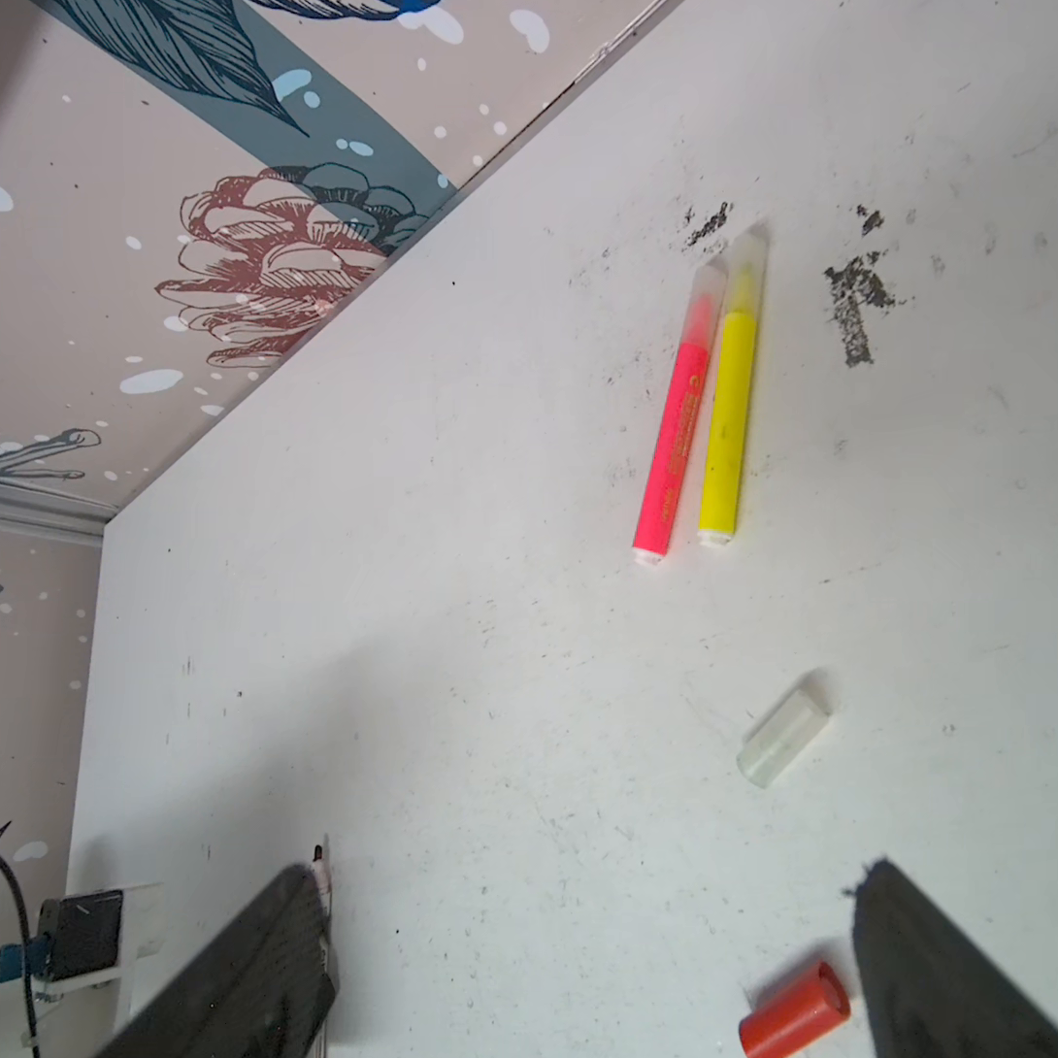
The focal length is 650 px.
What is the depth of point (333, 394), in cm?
51.5
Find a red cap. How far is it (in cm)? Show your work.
Position in the image: (808, 1009)
Edge pixels: (745, 1050), (842, 985)
Size in pixels = √((842 - 745)² + (1050 - 985)²) = 117 px
Physical size ≈ 4.1 cm
Depth = focal length × physical size / size in pixels = 650 × 4.1 / 117 = 22.8 cm
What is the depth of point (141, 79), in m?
0.410
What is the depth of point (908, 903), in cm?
8.2
